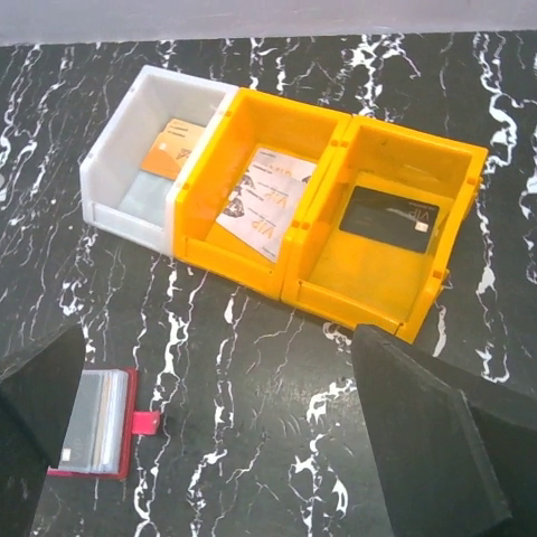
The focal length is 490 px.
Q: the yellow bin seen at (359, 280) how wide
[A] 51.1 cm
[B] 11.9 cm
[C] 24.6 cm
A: B
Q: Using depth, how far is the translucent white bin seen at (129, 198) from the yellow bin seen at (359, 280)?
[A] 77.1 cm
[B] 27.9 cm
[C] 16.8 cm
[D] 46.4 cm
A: B
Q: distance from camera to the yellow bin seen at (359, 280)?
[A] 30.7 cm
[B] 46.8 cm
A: B
